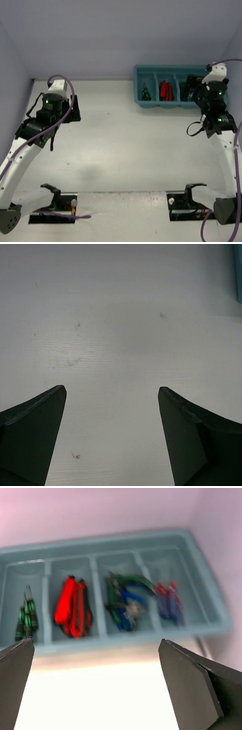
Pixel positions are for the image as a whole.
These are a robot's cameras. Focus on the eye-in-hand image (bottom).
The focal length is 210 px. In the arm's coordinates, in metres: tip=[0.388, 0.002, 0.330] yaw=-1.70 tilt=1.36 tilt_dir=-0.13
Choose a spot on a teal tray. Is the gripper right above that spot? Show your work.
Teal tray: at (101, 540)
Spot straight below the gripper: (100, 702)
Gap right in the picture ≈ 0.011 m
Gap up in the picture ≈ 0.376 m
Picture right, in the arm's axes = (cos(yaw), sin(yaw)) = (cos(-1.70), sin(-1.70)) = (-0.129, -0.992)
Picture up, in the arm's axes = (-sin(yaw), cos(yaw)) = (0.992, -0.129)
Move = gap right * picture right + gap up * picture up = 0.011 * (-0.129, -0.992) + 0.376 * (0.992, -0.129) = (0.372, -0.059) m
New position = tip + move = (0.388, 0.002) + (0.372, -0.059) = (0.760, -0.057) m
Distance to move = sqrt(0.372^2 + (-0.059)^2) = 0.377 m
Lined up (within 0.02 m)? 0.377 >= 0.02, so no
